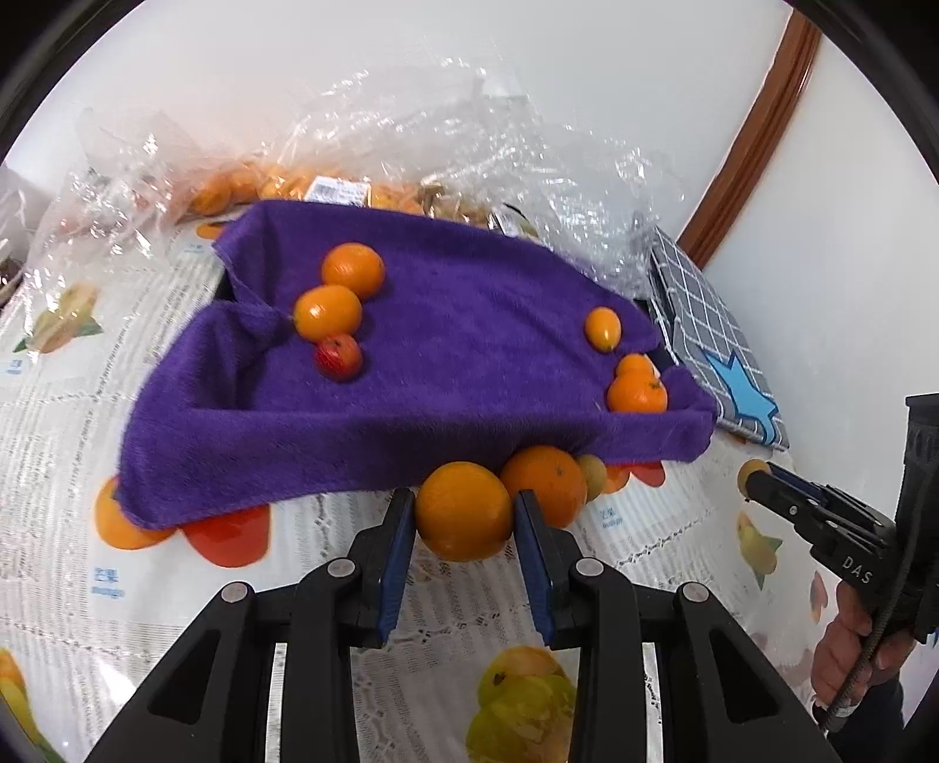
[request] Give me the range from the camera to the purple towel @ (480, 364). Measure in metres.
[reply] approximately 0.220 metres
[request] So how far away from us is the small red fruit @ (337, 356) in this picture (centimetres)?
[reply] approximately 16.0 centimetres
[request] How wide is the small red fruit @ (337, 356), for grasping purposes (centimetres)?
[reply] approximately 2.2 centimetres
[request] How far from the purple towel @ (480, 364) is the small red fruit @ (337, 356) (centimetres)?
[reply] approximately 9.1 centimetres
